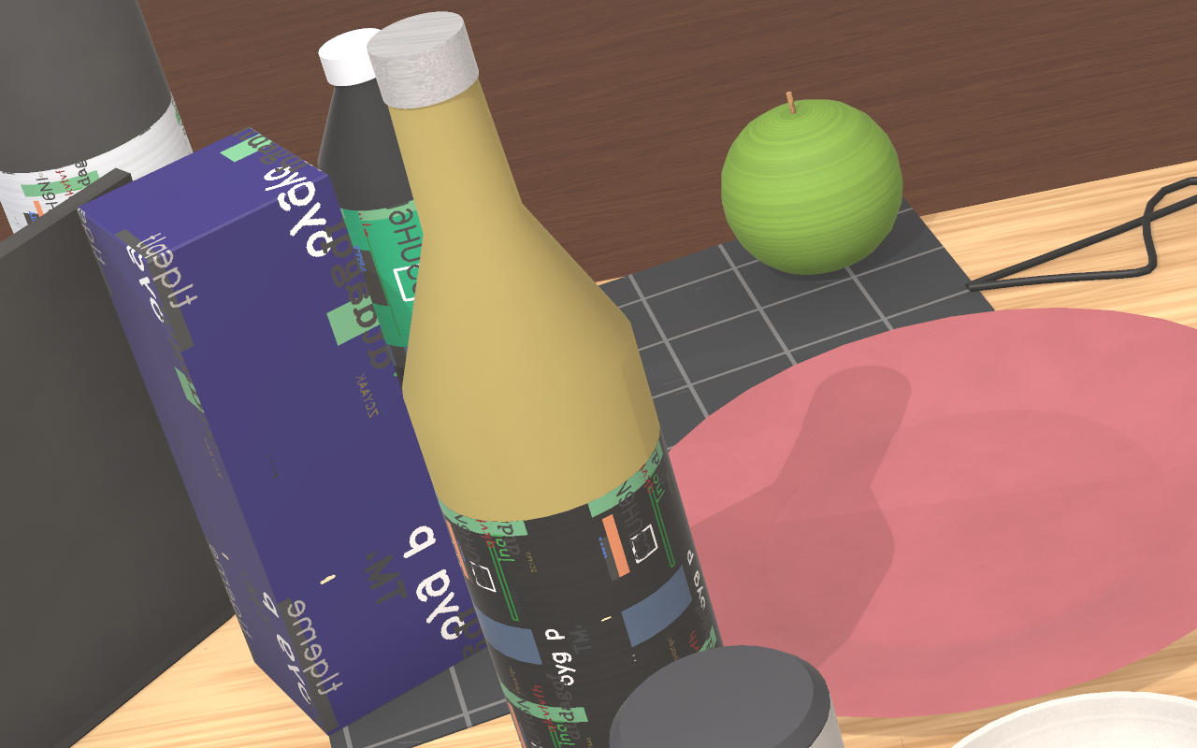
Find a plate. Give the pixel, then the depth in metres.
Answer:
(958,508), 1.062 metres

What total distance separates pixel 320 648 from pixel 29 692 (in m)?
0.120

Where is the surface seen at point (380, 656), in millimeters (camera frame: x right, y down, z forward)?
(-83, 108, 1045)

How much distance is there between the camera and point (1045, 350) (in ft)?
3.704

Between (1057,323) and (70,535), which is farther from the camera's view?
(1057,323)

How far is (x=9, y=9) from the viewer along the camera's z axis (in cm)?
115.1

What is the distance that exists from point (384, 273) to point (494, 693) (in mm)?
252

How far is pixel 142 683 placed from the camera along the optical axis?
1105mm

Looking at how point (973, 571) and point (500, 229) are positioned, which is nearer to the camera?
point (500, 229)

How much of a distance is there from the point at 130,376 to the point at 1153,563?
39.0cm

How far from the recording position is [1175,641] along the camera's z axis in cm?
96.6

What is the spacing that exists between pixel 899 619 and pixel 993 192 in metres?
2.068

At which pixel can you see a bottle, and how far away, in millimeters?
(533,420), 838 millimeters

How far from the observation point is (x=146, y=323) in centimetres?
98.8

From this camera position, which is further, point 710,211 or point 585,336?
point 710,211

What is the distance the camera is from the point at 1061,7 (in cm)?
340.2

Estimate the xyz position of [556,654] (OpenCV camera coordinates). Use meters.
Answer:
(-0.013, 0.091, 0.883)

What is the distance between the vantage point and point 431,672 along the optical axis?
1060 millimetres

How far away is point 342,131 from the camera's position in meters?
1.202
